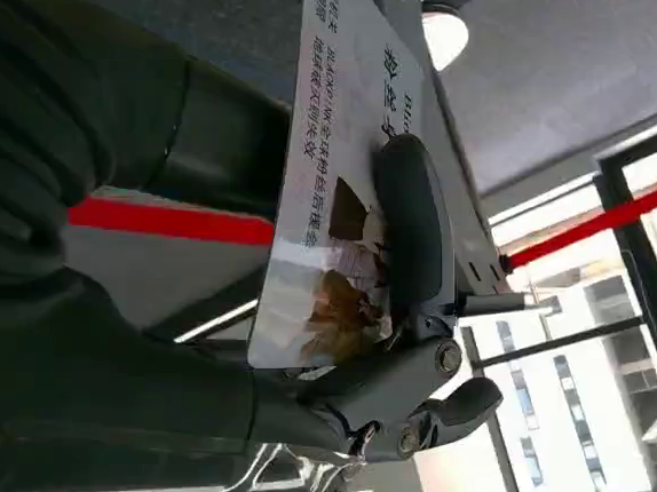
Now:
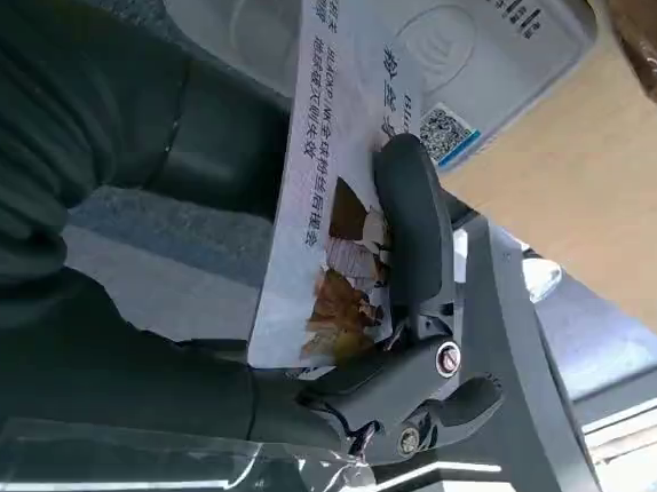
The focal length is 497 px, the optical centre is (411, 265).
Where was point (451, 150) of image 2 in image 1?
out of view
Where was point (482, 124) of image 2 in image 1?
out of view
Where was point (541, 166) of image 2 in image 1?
out of view
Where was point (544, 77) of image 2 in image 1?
out of view
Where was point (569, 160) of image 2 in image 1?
out of view
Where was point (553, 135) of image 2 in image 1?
out of view
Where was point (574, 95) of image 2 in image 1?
out of view
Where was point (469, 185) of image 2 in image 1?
out of view
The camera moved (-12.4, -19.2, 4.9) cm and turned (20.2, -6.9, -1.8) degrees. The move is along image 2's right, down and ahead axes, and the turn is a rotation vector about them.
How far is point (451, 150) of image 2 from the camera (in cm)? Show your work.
Same point in image 1: out of view, so can't triangulate
Depth ~ 20.2 cm
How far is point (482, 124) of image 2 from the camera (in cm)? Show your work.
Same point in image 1: out of view, so can't triangulate
Depth ~ 19.5 cm
